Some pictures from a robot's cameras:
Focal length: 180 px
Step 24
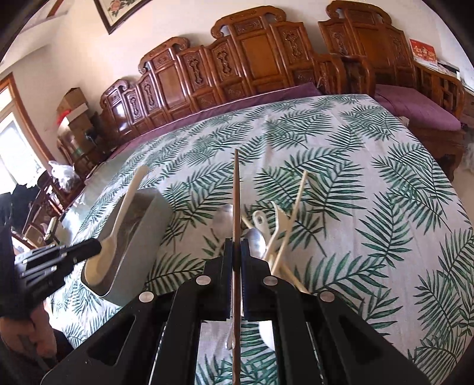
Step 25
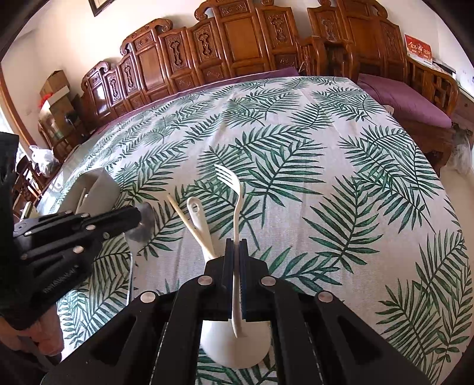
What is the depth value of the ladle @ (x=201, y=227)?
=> 18.0 centimeters
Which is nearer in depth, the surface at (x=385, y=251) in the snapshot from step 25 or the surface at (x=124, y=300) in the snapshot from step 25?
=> the surface at (x=385, y=251) in the snapshot from step 25
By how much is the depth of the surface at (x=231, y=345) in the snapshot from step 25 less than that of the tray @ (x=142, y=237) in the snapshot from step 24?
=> 14.4 centimeters
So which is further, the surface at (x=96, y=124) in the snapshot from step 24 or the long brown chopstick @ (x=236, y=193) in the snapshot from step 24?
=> the surface at (x=96, y=124) in the snapshot from step 24
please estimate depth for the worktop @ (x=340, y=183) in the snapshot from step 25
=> 17.8 centimeters
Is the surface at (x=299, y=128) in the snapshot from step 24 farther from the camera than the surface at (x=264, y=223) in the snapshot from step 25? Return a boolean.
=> true
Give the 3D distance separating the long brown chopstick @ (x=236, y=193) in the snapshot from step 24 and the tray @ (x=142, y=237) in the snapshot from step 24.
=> 17.4 centimeters
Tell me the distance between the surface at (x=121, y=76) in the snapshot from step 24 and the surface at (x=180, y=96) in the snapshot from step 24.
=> 74.6 centimeters
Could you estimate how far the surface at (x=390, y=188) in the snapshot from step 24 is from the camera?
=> 19.3 centimeters
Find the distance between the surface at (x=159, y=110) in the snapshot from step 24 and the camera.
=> 130.3 centimeters
